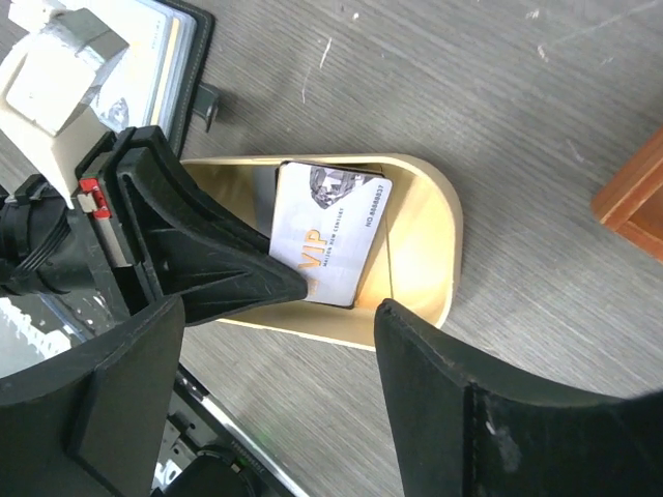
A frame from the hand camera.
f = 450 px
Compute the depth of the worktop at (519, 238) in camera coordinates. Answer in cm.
24.3 cm.
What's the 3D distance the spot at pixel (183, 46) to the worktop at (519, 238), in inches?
9.2 in.
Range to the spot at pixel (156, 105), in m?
0.298 m.
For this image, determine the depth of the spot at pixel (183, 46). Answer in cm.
28.1 cm.
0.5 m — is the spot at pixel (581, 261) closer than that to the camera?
Yes.
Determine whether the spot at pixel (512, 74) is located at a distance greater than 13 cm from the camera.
Yes.
